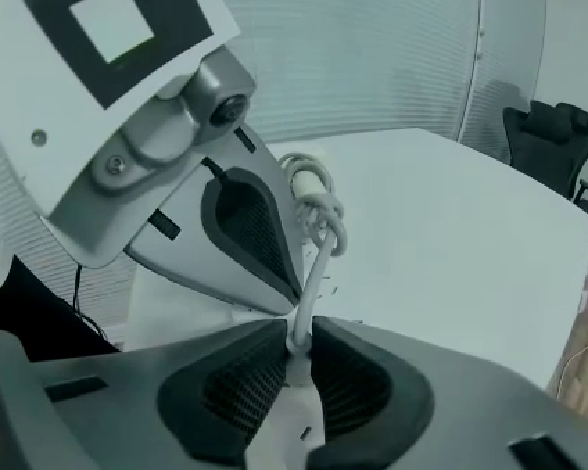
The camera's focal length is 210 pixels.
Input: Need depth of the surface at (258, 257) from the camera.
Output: approximately 14.3 cm
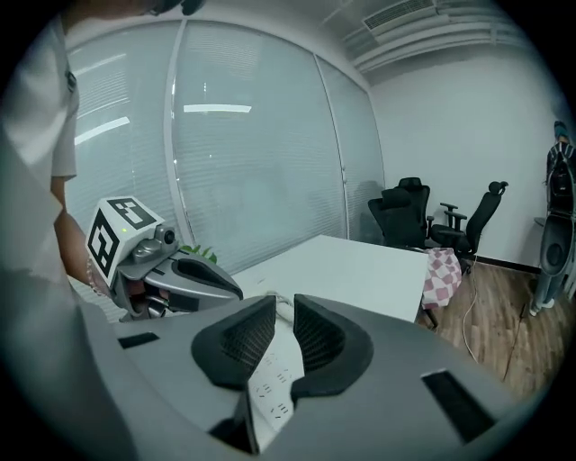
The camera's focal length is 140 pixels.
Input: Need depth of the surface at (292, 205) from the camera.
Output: approximately 79.9 cm
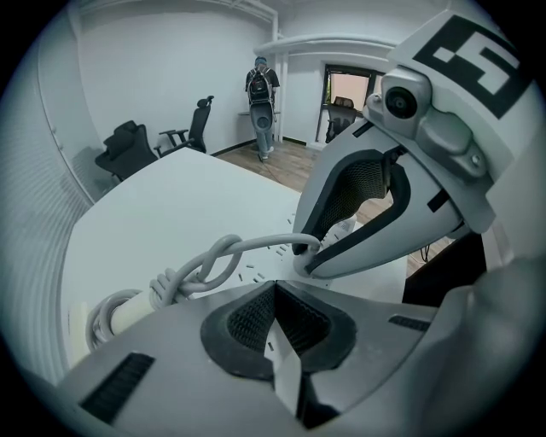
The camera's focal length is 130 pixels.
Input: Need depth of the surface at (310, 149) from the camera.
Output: approximately 257.4 cm
